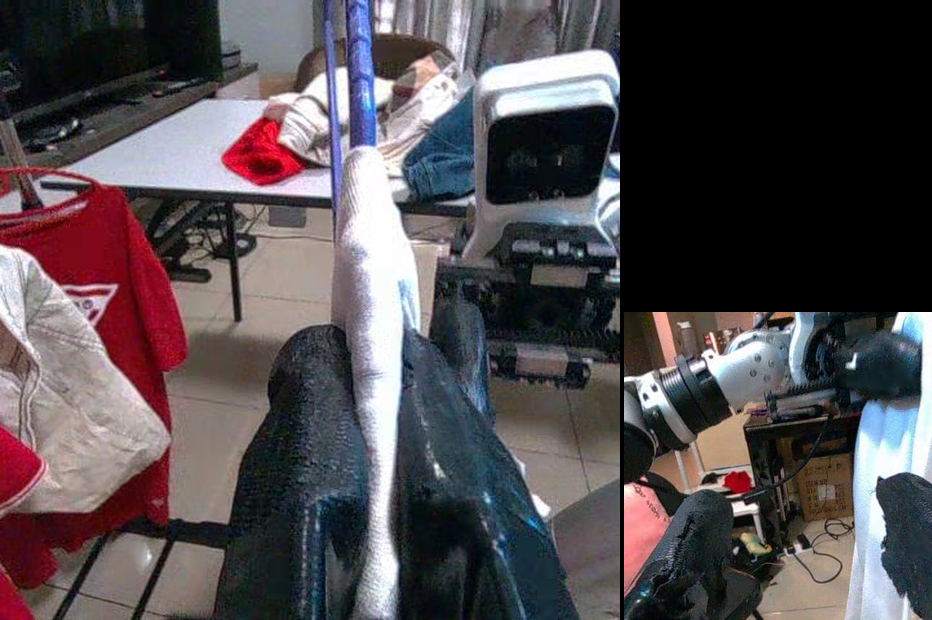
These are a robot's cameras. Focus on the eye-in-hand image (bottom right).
<question>depth of point 701,590
Answer in cm. Reply in plain English.</question>
<answer>It's 6.8 centimetres away.</answer>
<question>between point 887,488 and point 911,460 which is further from camera
Reply in plain English.</question>
<answer>That would be point 911,460.</answer>
<question>So how far away from us is point 678,357 in this picture? Answer in cm. Reply in plain English.</question>
<answer>That's 27.3 centimetres.</answer>
<question>Camera distance of point 867,405? Answer in cm. Reply in plain English.</question>
<answer>Around 17.3 centimetres.</answer>
<question>What's the depth of point 903,542 in this frame? Answer in cm. Reply in plain English.</question>
<answer>Somewhere near 8.2 centimetres.</answer>
<question>Estimate how far from the lens point 709,576 is. Answer in cm. Reply in plain English.</question>
<answer>7.2 centimetres from the camera.</answer>
